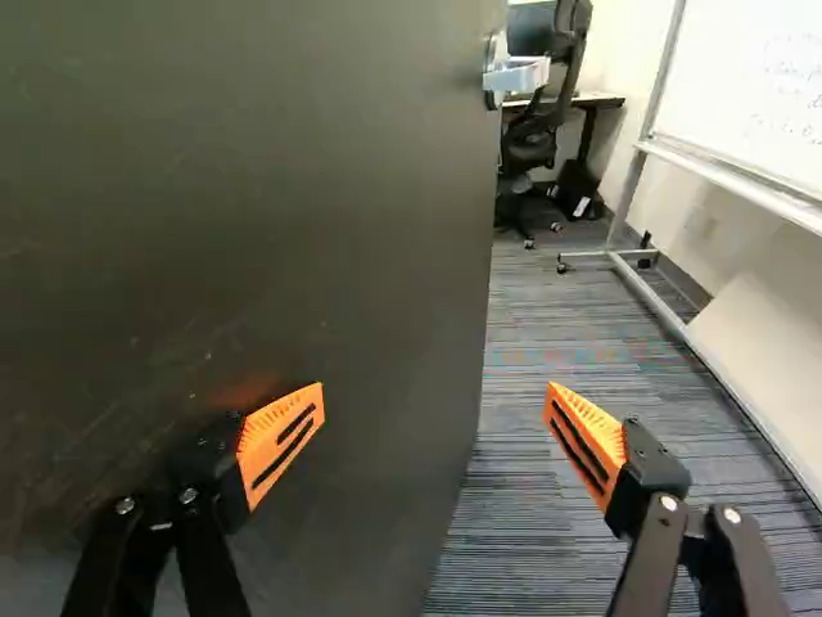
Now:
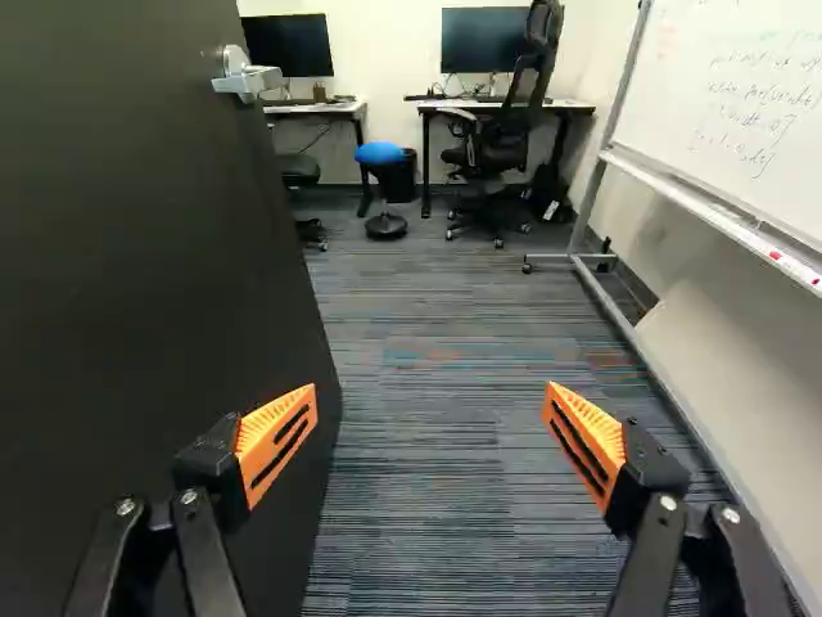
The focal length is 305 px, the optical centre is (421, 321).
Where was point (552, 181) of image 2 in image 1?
[581, 177]
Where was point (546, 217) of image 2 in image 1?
[576, 214]
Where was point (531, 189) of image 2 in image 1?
[557, 186]
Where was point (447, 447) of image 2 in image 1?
[496, 459]
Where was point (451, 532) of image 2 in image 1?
[509, 551]
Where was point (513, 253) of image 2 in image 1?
[545, 253]
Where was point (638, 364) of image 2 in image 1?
[696, 365]
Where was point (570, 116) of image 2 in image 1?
[597, 109]
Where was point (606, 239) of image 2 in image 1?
[646, 234]
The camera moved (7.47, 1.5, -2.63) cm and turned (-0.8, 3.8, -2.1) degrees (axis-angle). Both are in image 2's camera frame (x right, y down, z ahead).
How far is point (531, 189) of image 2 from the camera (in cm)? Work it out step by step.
In image 1: (557, 186)
Lens distortion: small
Without the rotation = (557, 186) rotated by (0.8, -3.8, 2.1) degrees = (539, 189)
Shift in x = 539 - 531 = 8 px, too small to triangulate
Estimated depth: about 274.5 cm
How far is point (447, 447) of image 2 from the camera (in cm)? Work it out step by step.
In image 1: (496, 459)
Lens distortion: small
Without the rotation = (496, 459) rotated by (0.8, -3.8, 2.1) degrees = (470, 454)
Shift in x = 470 - 447 = 23 px
Pixels from centre = 470 - 421 = 49 px
Depth = (focal length * move right - pixels from centre * move ahead) / shift = (305 * 7.47 - 49 * (-2.63)) / 23 = (2278.35 - (-128.87)) / 23 = 2407.22 / 23 = 104.7 cm
